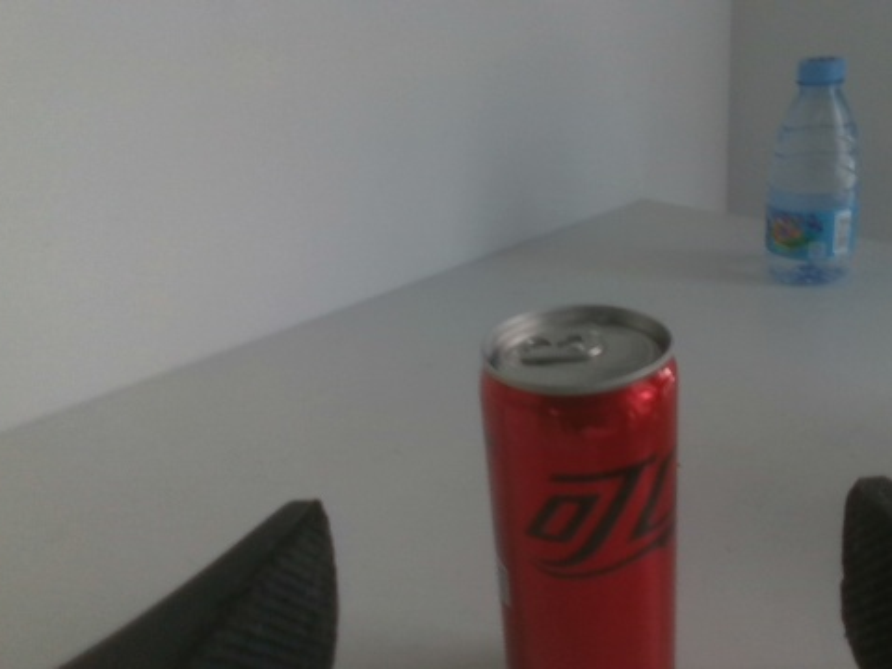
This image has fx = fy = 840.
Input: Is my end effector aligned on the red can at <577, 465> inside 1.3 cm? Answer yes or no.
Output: No
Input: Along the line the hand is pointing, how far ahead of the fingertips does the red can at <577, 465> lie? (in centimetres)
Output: Approx. 7.9 cm
